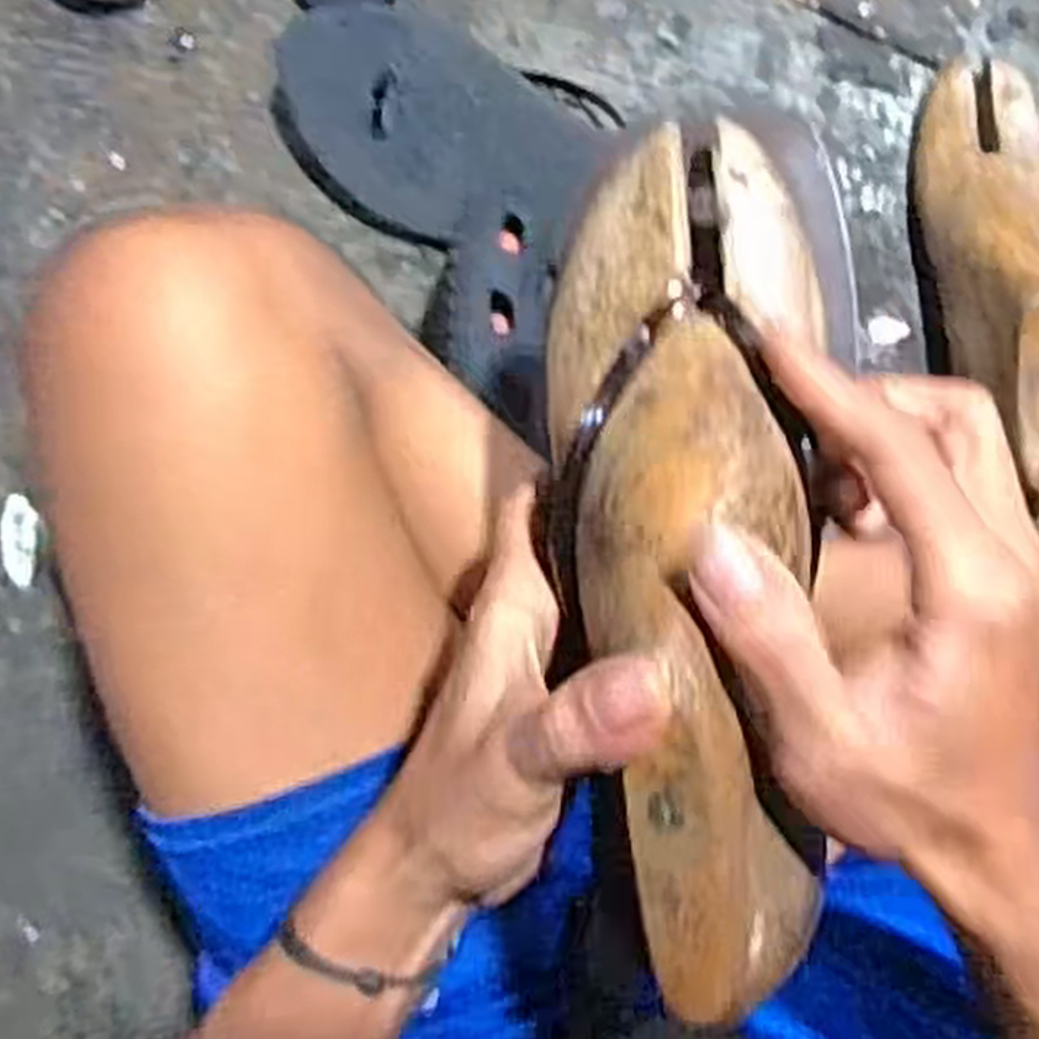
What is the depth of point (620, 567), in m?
0.275
